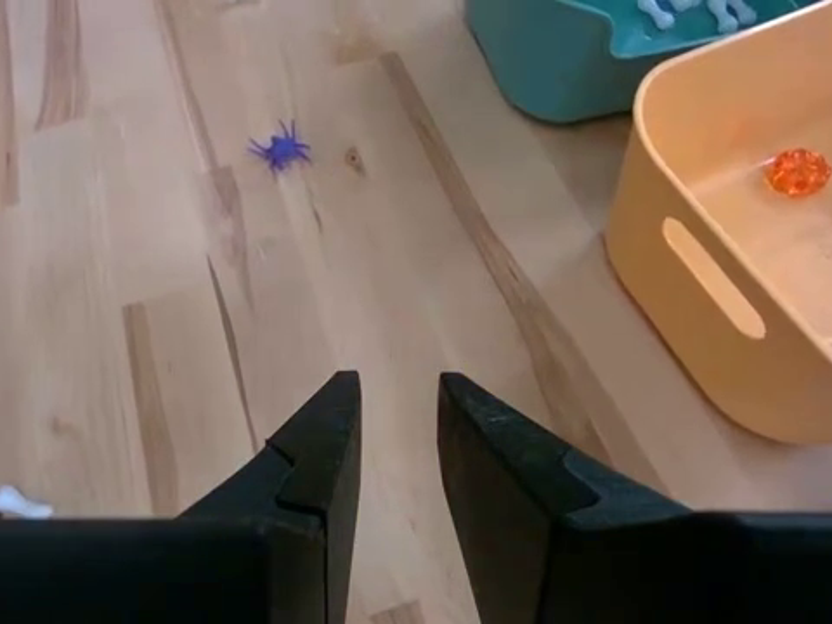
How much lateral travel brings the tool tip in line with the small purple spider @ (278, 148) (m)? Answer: Should be 0.052 meters to the left.
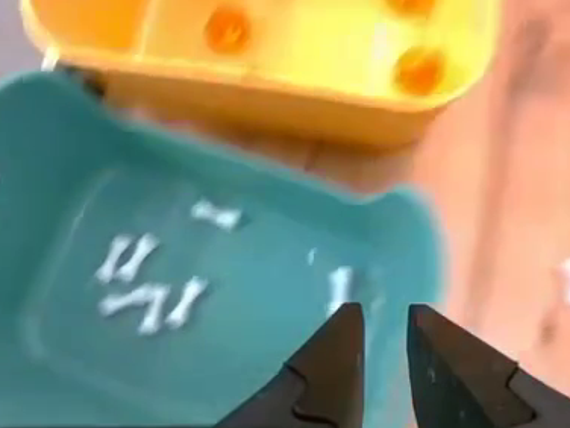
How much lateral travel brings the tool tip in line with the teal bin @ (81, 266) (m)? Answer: Should be 0.149 meters to the left.
